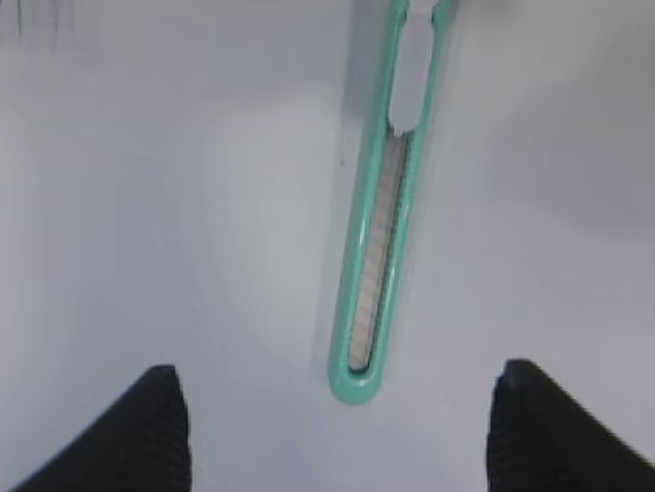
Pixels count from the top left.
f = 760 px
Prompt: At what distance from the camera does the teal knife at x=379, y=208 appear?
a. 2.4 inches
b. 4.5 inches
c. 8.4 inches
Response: c

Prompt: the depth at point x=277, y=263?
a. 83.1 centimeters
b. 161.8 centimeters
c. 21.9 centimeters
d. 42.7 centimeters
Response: c

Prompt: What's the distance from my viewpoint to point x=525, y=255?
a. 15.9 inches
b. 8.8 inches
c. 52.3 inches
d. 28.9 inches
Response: b

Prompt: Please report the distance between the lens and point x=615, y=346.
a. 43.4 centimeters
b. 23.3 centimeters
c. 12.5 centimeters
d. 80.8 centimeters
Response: b

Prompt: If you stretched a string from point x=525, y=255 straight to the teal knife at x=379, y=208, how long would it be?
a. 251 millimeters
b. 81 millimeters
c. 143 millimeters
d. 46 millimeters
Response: d

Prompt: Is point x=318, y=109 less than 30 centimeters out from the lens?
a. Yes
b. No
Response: a

